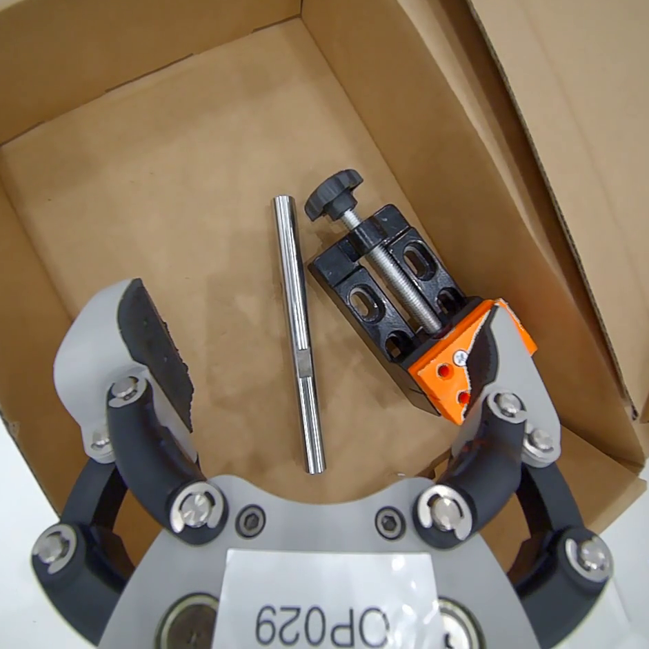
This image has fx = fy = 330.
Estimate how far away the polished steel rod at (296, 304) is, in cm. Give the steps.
Real span ≈ 15.2 cm
Opposite edges: (283, 195), (317, 474)
Span in the image = √((317 - 283)² + (474 - 195)²) = 281 px
Distance = focal length × real span / span in the image = 330 × 15.2 / 281 = 17.9 cm
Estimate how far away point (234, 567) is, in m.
0.051
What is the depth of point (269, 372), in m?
0.183
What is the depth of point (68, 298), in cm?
17.0
